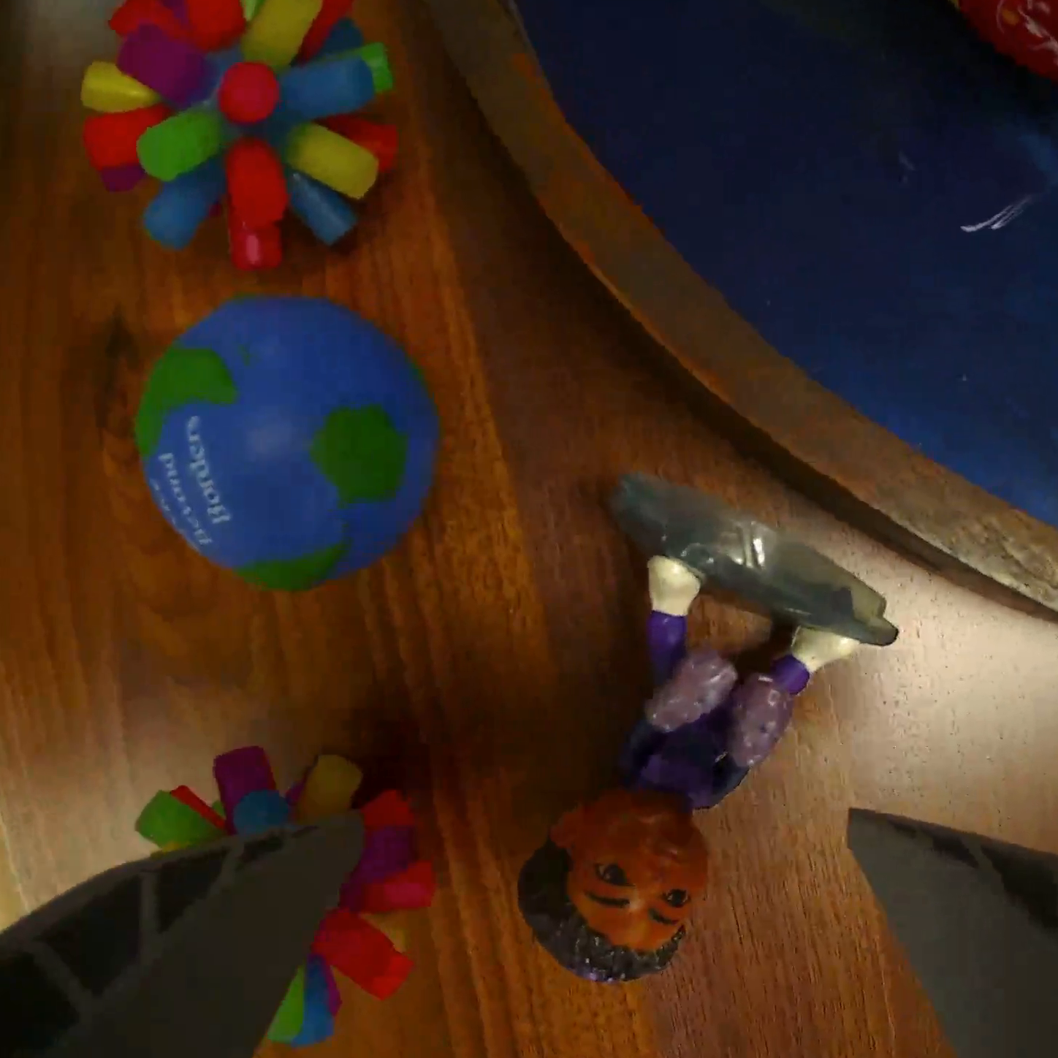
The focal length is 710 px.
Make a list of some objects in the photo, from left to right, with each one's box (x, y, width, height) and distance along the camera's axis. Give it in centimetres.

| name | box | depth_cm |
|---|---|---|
| blue globe ball | [135, 297, 304, 293] | 13.1 |
| colorful spiky toy ball | [136, 747, 299, 299] | 16.7 |

